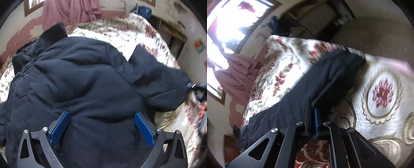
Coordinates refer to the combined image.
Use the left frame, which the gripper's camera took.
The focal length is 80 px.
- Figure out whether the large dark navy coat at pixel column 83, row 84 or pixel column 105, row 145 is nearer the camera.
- pixel column 105, row 145
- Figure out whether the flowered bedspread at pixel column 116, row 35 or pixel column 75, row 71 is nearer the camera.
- pixel column 75, row 71
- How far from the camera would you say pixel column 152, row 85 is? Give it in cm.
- 14.5 centimetres
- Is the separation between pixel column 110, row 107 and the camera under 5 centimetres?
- no
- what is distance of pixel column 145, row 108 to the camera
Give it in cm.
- 13.0 centimetres
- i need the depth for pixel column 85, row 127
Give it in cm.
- 10.3 centimetres
